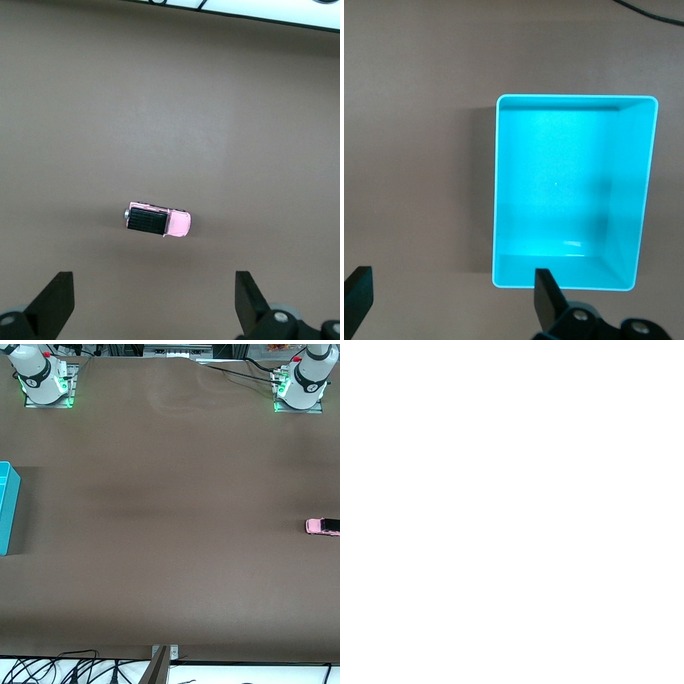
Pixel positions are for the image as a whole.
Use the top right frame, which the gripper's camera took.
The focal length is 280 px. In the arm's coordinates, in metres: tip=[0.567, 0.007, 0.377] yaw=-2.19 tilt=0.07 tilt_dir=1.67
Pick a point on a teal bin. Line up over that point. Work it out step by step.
Teal bin: at (644, 193)
Going straight down, the gripper lands at: (476, 175)
Error right in the picture ≈ 0.245 m
Error up in the picture ≈ -0.011 m
Picture right, in the arm's axes = (cos(yaw), sin(yaw)) = (cos(-2.19), sin(-2.19)) = (-0.580, -0.814)
Picture up, in the arm's axes = (-sin(yaw), cos(yaw)) = (0.814, -0.580)
Move = error right × picture right + error up × picture up = 0.245 × (-0.580, -0.814) + (-0.011) × (0.814, -0.580) = (-0.151, -0.193) m
New position = tip + move = (0.567, 0.007) + (-0.151, -0.193) = (0.416, -0.186) m
Length of the move = √((-0.151)² + (-0.193)²) = 0.245 m
Lined up already (within 0.02 m)? 0.245 ≥ 0.02, so no
